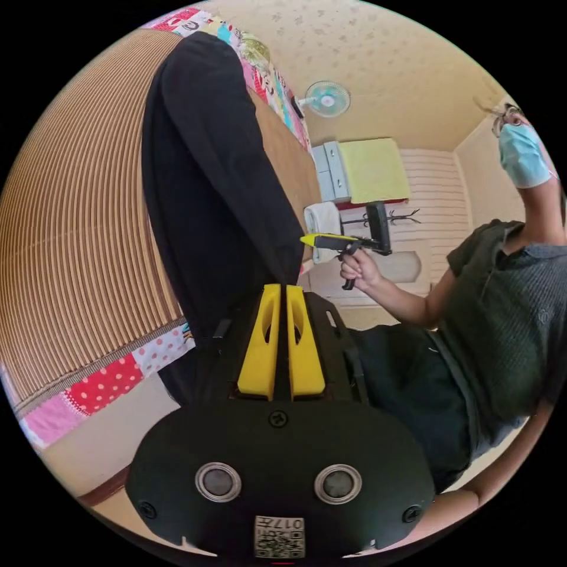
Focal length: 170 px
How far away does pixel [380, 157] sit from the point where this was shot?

Pixel [380, 157] sits about 65.3 in away.

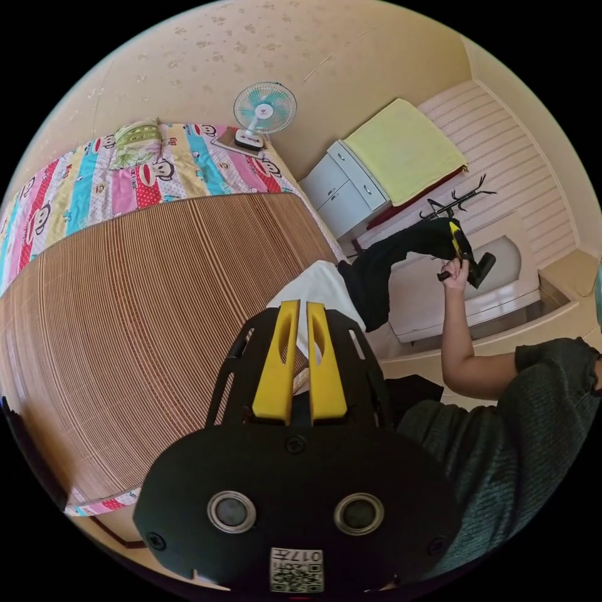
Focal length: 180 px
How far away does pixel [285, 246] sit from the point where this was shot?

Pixel [285, 246] sits about 26.7 in away.

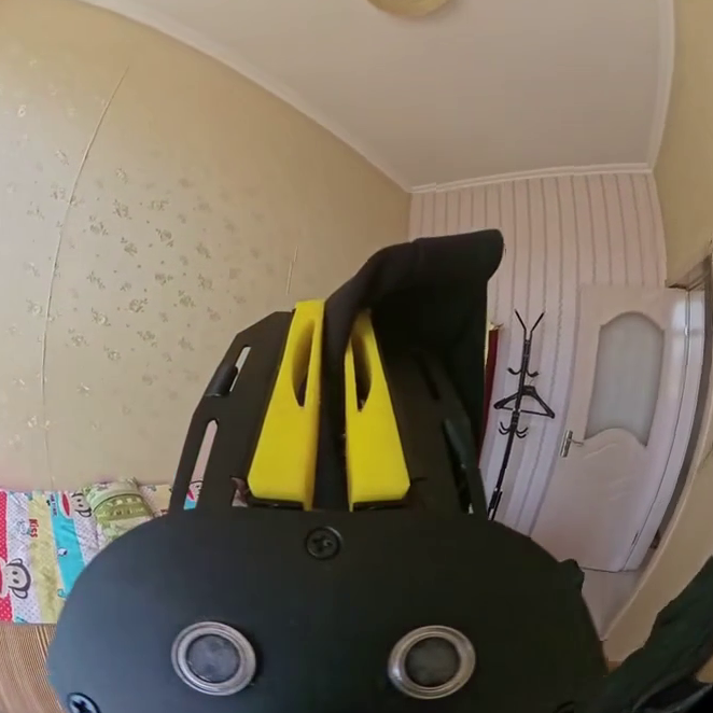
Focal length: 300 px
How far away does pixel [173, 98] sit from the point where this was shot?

Pixel [173, 98] sits about 37.8 in away.

